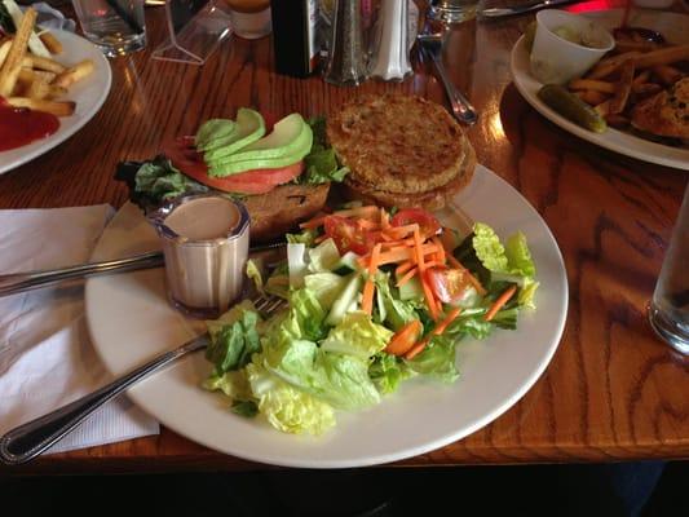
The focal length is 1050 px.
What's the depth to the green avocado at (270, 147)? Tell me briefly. Maybe 68.7cm.
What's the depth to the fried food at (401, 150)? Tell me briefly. Maybe 73.9cm.
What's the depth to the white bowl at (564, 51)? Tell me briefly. Maybe 83.4cm.
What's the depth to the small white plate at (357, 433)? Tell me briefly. Maybe 57.6cm.
